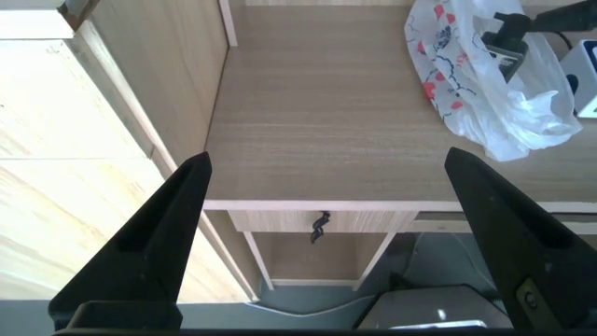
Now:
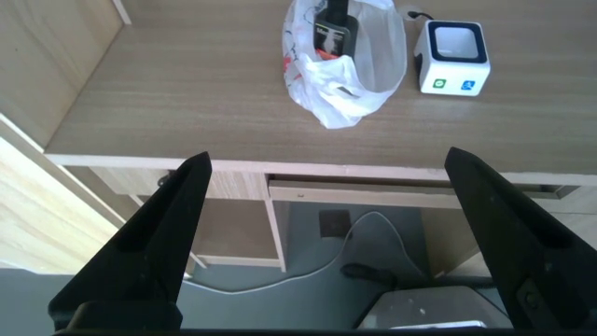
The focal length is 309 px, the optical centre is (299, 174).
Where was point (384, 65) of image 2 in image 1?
[539, 89]
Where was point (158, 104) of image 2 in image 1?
[301, 137]
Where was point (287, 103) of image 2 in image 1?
[441, 133]
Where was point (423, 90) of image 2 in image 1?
[582, 114]
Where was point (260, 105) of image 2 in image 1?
[412, 135]
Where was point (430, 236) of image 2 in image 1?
hidden
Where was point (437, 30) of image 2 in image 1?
[593, 50]
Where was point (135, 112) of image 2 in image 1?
[280, 148]
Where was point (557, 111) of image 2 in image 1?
out of view
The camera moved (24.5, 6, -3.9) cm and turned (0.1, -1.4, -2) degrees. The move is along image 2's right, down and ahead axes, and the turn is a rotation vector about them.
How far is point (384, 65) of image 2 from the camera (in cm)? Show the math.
Same point in image 1: (539, 89)
Lens distortion: small
Without the rotation = (539, 89) rotated by (-0.1, 1.4, 2) degrees = (554, 97)
Parallax in x = 554 − 384 = 170 px
Pixels from centre = 554 − 299 = 255 px
Depth = (focal length × move right − pixels from centre × move ahead) ÷ parallax = (309 × 24.5 − 255 × (-3.9)) ÷ 170 = (7570.5 − (-994.5)) ÷ 170 = 8565 ÷ 170 = 50.4 cm
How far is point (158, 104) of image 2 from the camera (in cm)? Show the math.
Same point in image 1: (301, 137)
Lens distortion: small
Without the rotation = (301, 137) rotated by (-0.1, 1.4, 2) degrees = (310, 138)
Parallax in x = 310 − 158 = 152 px
Pixels from centre = 310 − 299 = 11 px
Depth = (focal length × move right − pixels from centre × move ahead) ÷ parallax = (309 × 24.5 − 11 × (-3.9)) ÷ 152 = (7570.5 − (-42.9)) ÷ 152 = 7613.4 ÷ 152 = 50.1 cm
